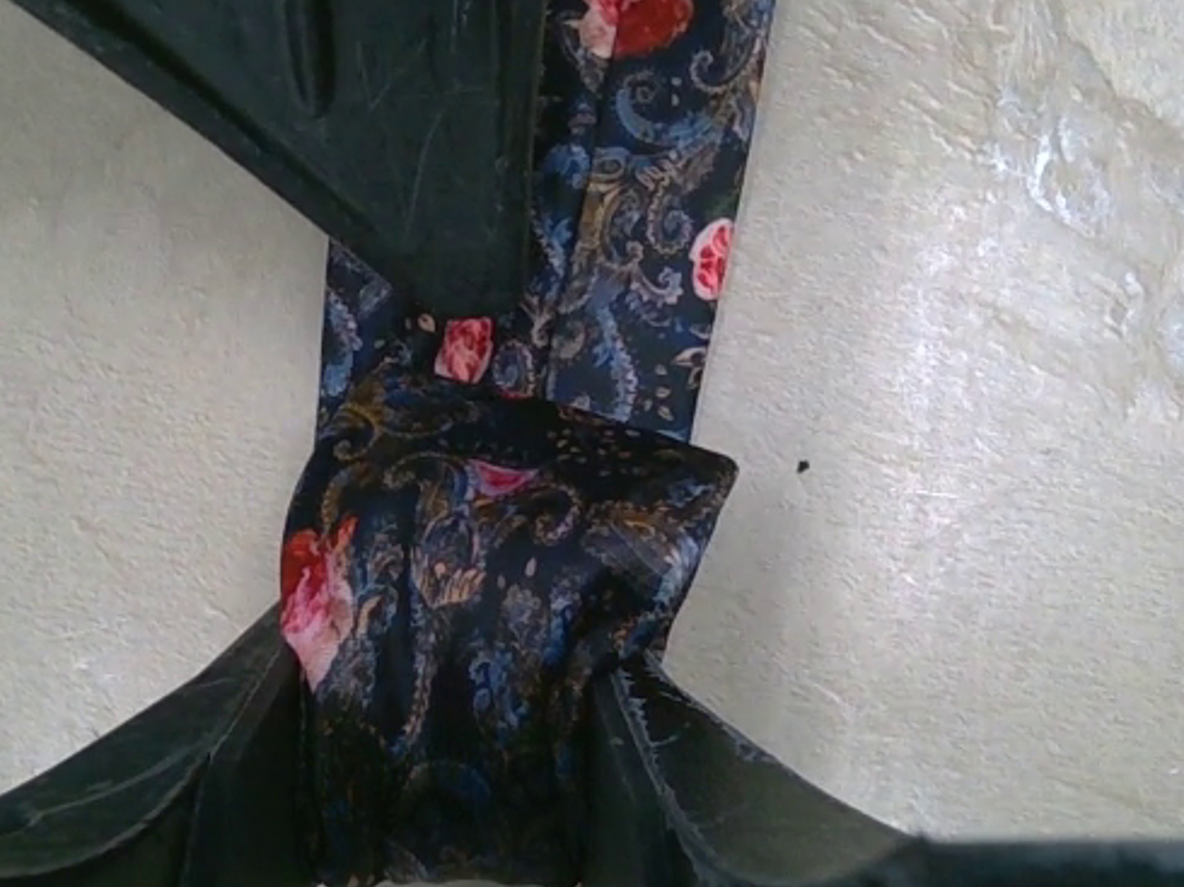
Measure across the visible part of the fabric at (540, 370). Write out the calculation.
Real size ≈ 5.8 cm
Opposite edges: (324, 348), (699, 387)
Apparent size = √((699 - 324)² + (387 - 348)²) = 377 px
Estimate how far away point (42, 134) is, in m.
0.17
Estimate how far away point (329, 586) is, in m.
0.12
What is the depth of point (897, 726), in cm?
15.8
